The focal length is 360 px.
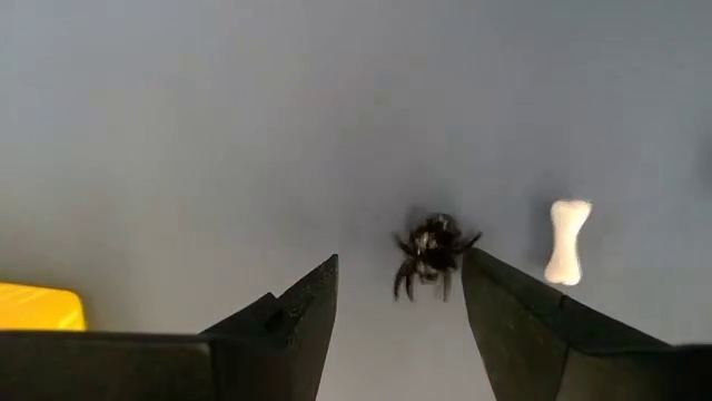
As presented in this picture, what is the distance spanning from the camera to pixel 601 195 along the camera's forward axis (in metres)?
0.10

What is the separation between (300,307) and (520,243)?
0.227ft

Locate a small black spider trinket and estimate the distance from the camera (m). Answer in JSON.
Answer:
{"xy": [428, 251], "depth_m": 0.107}

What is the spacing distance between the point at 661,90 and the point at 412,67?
6.3cm

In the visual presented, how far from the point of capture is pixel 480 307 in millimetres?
92

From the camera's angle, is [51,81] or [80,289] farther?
[80,289]

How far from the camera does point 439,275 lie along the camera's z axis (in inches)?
4.32

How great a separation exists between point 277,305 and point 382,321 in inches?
2.23

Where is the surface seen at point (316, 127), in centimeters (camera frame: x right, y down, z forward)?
(-1.2, -2.2, 10.2)

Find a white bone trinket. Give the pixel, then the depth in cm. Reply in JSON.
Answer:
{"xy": [566, 241], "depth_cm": 9.9}

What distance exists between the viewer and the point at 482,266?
3.62 inches

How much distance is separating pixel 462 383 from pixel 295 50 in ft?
0.38

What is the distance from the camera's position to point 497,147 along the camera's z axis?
0.10m

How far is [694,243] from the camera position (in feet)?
0.33

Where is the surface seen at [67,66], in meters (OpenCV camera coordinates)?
(-0.086, -0.041, 0.105)

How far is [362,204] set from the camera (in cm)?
10.7

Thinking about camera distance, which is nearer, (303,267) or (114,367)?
(114,367)

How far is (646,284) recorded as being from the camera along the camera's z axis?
10.4 centimetres

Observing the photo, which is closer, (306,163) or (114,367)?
(114,367)
